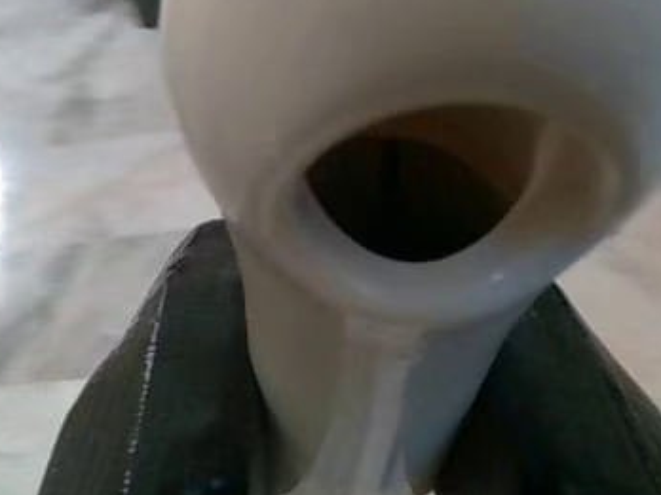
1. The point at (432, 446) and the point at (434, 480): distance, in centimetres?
1 centimetre
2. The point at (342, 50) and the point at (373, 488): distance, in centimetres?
4 centimetres
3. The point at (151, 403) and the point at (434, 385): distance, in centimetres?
2 centimetres
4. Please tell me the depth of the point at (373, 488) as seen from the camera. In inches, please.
3 inches
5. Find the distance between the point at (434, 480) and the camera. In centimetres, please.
8 centimetres
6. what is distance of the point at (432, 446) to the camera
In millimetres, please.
71 millimetres
